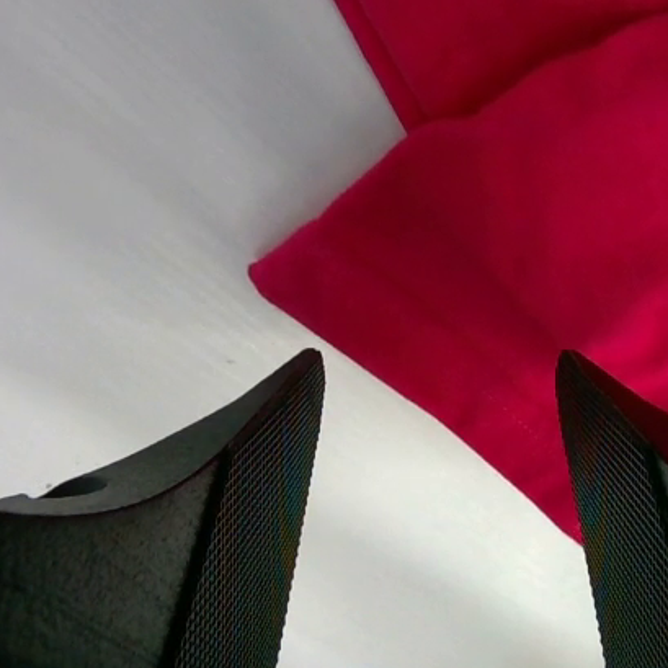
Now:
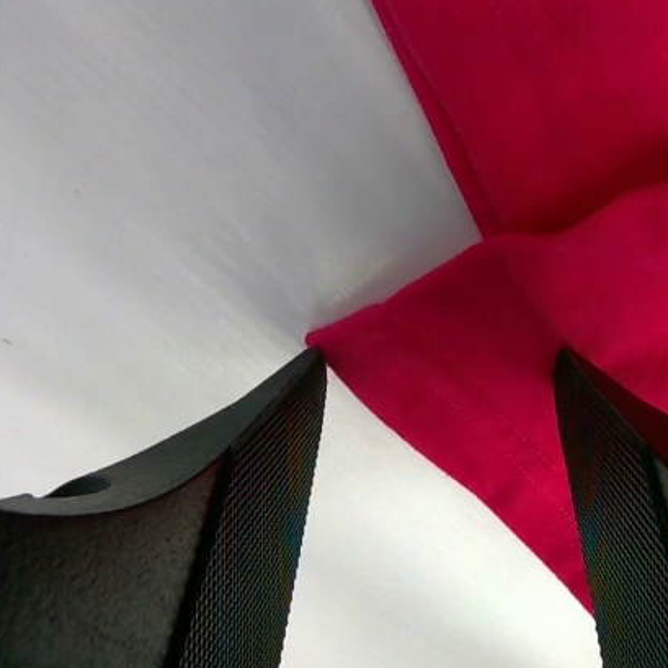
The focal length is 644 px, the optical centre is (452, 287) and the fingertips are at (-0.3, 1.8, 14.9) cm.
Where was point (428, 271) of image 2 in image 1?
[357, 175]
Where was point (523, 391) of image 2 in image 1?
[474, 302]
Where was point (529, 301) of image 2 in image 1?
[464, 199]
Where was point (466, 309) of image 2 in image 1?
[400, 214]
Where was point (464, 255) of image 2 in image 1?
[391, 155]
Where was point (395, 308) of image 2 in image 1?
[333, 223]
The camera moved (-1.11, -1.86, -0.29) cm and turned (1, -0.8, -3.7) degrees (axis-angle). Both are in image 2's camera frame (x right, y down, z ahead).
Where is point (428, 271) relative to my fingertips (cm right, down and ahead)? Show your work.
In image 1: (357, 175)
Lens distortion: small
Corrected for the turn = (357, 175) rotated by (-1, 0.8, 3.7) degrees = (373, 181)
Disparity in y = 181 - 271 = -90 px
Pixels from centre = 181 - 287 = -106 px
Depth = (focal length * move down - pixels from centre * move ahead) / disparity = (644 * (-1.86) - (-106) * (-0.29)) / (-90) = (-1197.84 - 30.74) / (-90) = -1228.58 / (-90) = 13.7 cm
Right of the camera = (x - centre x) * depth / focal length = (428 - 452) * 13.7 / 644 = -0.5 cm
Down from the camera = (y - centre y) * depth / focal length = (271 - 287) * 13.7 / 644 = -0.3 cm
Offset = (right, down, depth) - fingertips = (-0.5, -0.3, 13.7) - (-0.3, 1.8, 14.9) = (-0.2, -2.1, -1.2) cm
Between the fingers? no
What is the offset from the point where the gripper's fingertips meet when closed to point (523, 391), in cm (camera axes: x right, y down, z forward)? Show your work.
In image 1: (474, 302)
Lens distortion: small
Corrected for the turn = (474, 302) rotated by (-1, 0.8, 3.7) degrees = (482, 315)
Disparity in y = 315 - 391 = -76 px
Pixels from centre = 315 - 287 = 28 px
Depth = (focal length * move down - pixels from centre * move ahead) / disparity = (644 * (-1.86) - 28 * (-0.29)) / (-76) = (-1197.84 - (-8.12)) / (-76) = -1189.72 / (-76) = 15.7 cm
Right of the camera = (x - centre x) * depth / focal length = (523 - 452) * 15.7 / 644 = 1.7 cm
Down from the camera = (y - centre y) * depth / focal length = (391 - 287) * 15.7 / 644 = 2.5 cm
Offset = (right, down, depth) - fingertips = (1.7, 2.5, 15.7) - (-0.3, 1.8, 14.9) = (2.0, 0.7, 0.8) cm
Between the fingers? maybe
